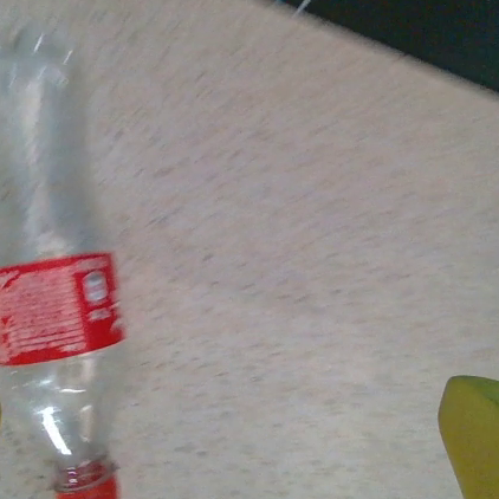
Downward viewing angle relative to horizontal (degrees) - 66°
